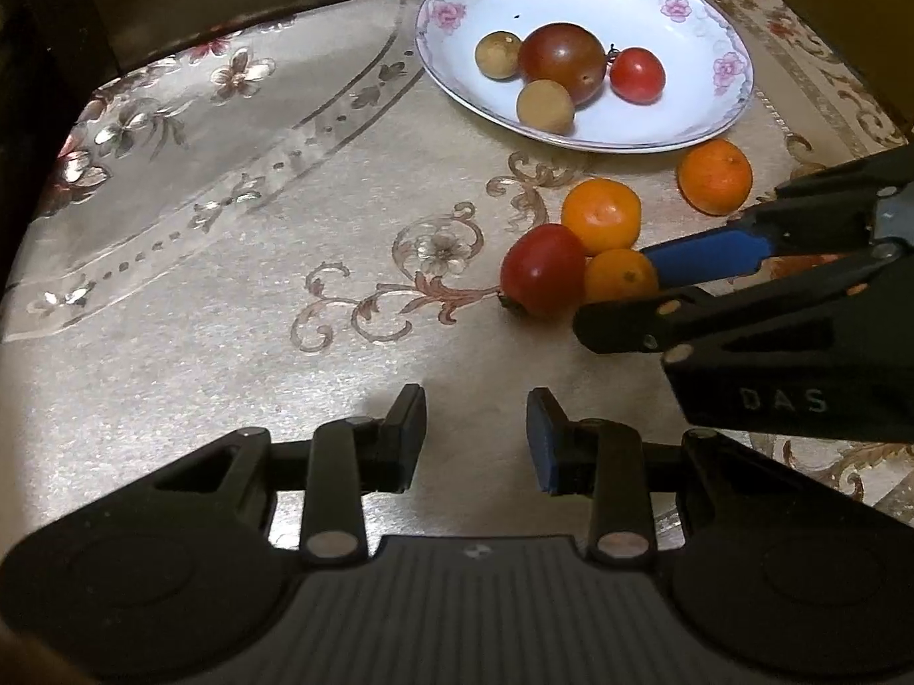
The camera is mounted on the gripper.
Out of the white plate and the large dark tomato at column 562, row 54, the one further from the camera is the white plate.
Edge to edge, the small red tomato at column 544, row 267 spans 3 cm.
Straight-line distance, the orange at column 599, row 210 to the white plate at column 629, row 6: 18 cm.
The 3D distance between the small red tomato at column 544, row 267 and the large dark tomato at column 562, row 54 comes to 11 cm.
